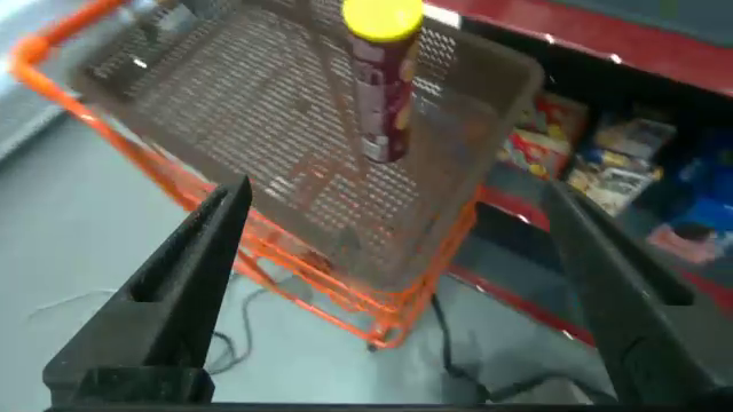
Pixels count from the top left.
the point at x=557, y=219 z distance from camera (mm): 115
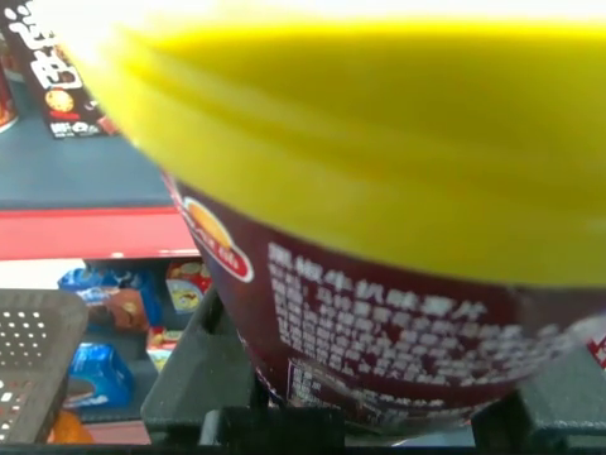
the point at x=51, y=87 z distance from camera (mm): 357
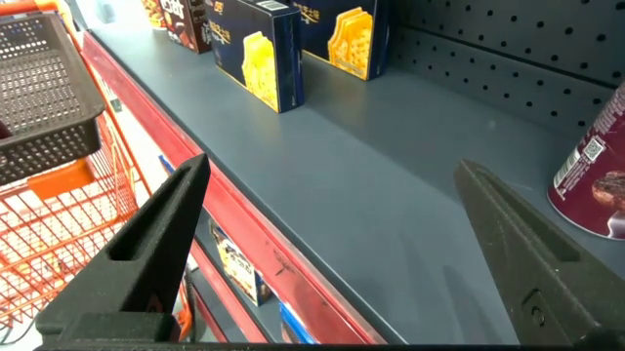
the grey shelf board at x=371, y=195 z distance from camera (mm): 265
